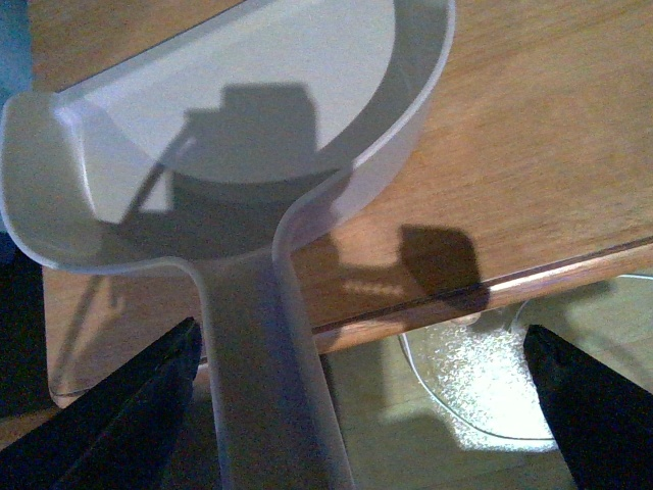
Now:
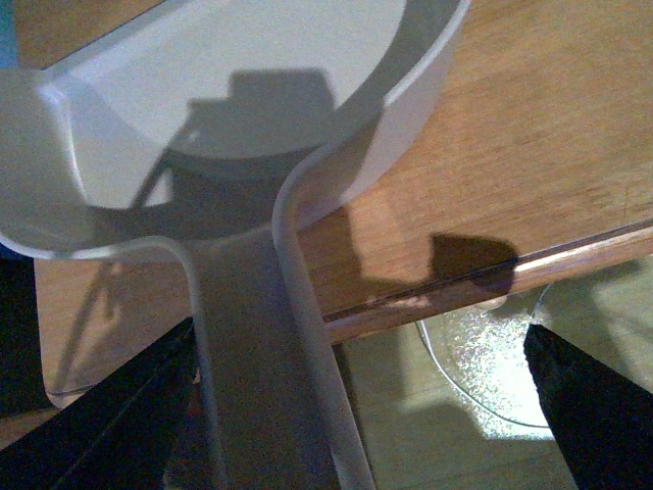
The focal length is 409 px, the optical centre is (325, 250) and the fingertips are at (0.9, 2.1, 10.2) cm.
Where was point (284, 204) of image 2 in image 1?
[283, 234]
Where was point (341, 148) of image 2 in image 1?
[332, 188]
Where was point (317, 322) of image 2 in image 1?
[308, 336]
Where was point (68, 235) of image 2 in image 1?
[79, 248]
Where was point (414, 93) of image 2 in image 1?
[395, 143]
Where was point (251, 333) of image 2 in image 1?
[252, 346]
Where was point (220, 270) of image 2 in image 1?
[227, 288]
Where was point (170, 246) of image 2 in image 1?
[184, 266]
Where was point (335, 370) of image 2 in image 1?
[322, 379]
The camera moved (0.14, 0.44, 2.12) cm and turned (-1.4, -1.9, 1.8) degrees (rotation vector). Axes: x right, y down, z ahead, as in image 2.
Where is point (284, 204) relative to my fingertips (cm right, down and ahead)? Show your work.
Match in image 1: (283, 234)
Lens distortion: small
Corrected for the turn = (283, 234) rotated by (1.4, 1.9, -1.8) degrees = (296, 225)
Parallax in y = 225 - 204 = 21 px
Pixels from centre = 225 - 250 = -25 px
Depth = (focal length × move down - pixels from centre × move ahead) / parallax = (409 × 0.44 - (-25) × 2.12) / 21 = (179.96 - (-53)) / 21 = 232.96 / 21 = 11.1 cm
Right of the camera = (x - centre x) × depth / focal length = (284 - 325) × 11.1 / 409 = -1.1 cm
Down from the camera = (y - centre y) × depth / focal length = (204 - 250) × 11.1 / 409 = -1.2 cm
From the fingertips = (right, down, depth) - fingertips = (-1.1, -1.2, 11.1) - (0.9, 2.1, 10.2) = (-2.0, -3.3, 0.9) cm
Would closing now pinch that exact spot? no
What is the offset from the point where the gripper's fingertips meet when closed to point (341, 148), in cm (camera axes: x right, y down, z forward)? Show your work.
Match in image 1: (332, 188)
Lens distortion: small
Corrected for the turn = (332, 188) rotated by (1.4, 1.9, -1.8) degrees = (344, 177)
Parallax in y = 177 - 148 = 29 px
Pixels from centre = 177 - 250 = -73 px
Depth = (focal length × move down - pixels from centre × move ahead) / parallax = (409 × 0.44 - (-73) × 2.12) / 29 = (179.96 - (-154.76)) / 29 = 334.72 / 29 = 11.5 cm
Right of the camera = (x - centre x) × depth / focal length = (341 - 325) × 11.5 / 409 = 0.4 cm
Down from the camera = (y - centre y) × depth / focal length = (148 - 250) × 11.5 / 409 = -2.9 cm
From the fingertips = (right, down, depth) - fingertips = (0.4, -2.9, 11.5) - (0.9, 2.1, 10.2) = (-0.5, -5.0, 1.3) cm
Would closing now pinch that exact spot? no
